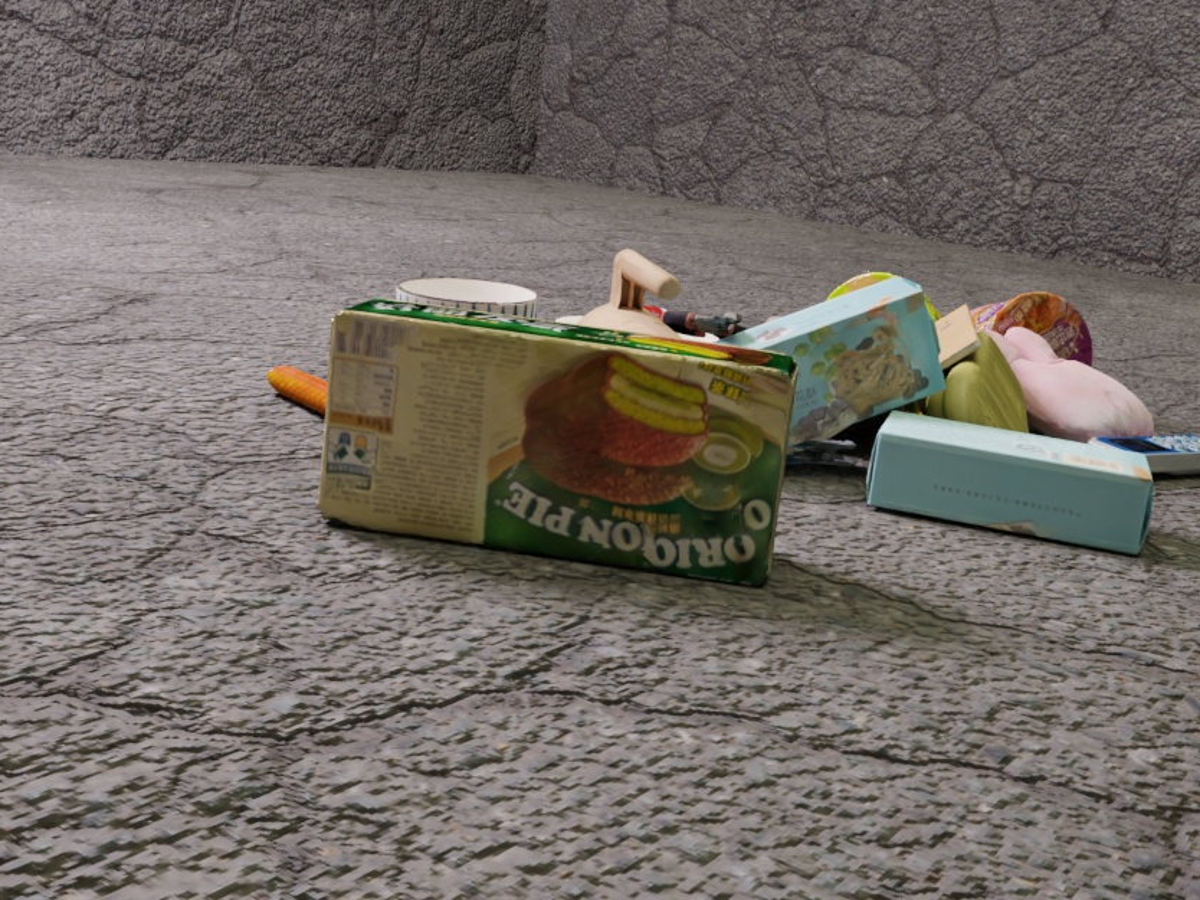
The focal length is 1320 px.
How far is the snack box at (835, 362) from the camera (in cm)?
89.6
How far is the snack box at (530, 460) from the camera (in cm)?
69.4
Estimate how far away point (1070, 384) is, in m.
1.069
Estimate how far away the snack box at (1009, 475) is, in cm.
84.4
